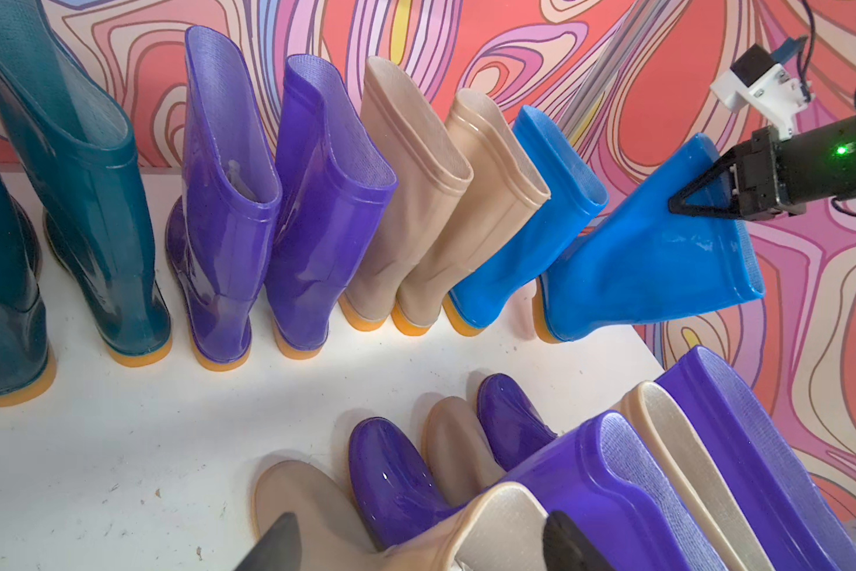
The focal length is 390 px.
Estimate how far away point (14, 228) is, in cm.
27.5
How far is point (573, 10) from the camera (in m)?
0.69
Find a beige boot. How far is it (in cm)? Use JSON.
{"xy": [507, 191], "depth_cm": 38.3}
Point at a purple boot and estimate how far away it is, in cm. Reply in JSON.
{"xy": [227, 208], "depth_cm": 24.2}
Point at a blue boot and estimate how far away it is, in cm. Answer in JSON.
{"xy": [659, 267], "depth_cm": 44.5}
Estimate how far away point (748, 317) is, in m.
0.66
